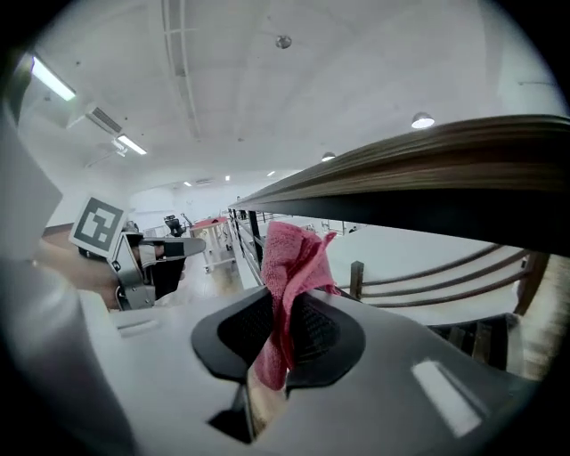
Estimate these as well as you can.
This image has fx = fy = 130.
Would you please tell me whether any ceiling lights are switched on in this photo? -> Yes, several are lit.
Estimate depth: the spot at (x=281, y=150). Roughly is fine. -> about 4.5 m
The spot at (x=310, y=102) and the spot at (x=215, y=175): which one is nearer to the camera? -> the spot at (x=310, y=102)
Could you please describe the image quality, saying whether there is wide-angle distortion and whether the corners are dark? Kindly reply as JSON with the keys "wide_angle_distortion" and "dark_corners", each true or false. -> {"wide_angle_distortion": true, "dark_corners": true}
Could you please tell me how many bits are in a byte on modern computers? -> Eight bits.
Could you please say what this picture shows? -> A fisheye view from a gripper holding a pink cloth beside a wood-edged tabletop, with a slatted chair to the right, another gripper-like device with a square black-and-white marker to the left, and a bright white room behind.
